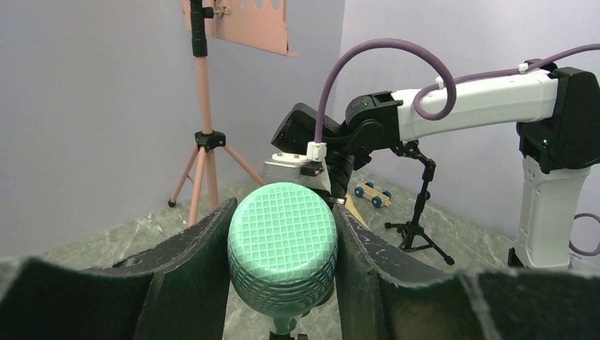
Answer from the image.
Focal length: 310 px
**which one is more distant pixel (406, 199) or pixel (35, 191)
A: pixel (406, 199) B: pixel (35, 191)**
A: pixel (406, 199)

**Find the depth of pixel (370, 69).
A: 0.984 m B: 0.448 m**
A: 0.984 m

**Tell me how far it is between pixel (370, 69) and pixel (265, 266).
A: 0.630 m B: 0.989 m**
B: 0.989 m

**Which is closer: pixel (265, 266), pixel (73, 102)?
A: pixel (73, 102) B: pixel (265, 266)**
B: pixel (265, 266)

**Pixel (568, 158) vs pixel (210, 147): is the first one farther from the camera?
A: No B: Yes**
A: No

